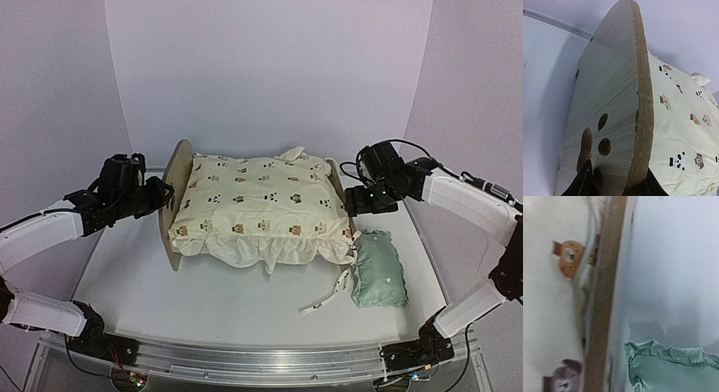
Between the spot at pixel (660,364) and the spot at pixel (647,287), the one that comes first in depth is the spot at pixel (660,364).
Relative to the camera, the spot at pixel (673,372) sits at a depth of 8.9 in.
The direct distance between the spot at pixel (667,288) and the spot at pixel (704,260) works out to 2.9 in.
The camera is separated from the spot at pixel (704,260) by 12.3 in.
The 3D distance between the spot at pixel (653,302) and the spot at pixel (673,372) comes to 4.0 in.
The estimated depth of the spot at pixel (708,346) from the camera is 10.8 in.
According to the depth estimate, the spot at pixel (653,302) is 11.6 in from the camera.
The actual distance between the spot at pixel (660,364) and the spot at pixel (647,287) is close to 4.3 in.
